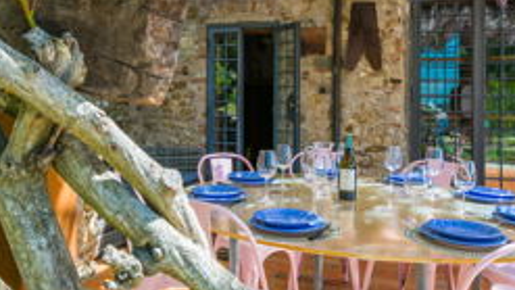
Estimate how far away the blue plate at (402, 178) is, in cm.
267.4
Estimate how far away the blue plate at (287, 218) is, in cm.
196.7
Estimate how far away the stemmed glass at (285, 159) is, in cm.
286.1
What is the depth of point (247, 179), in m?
2.94
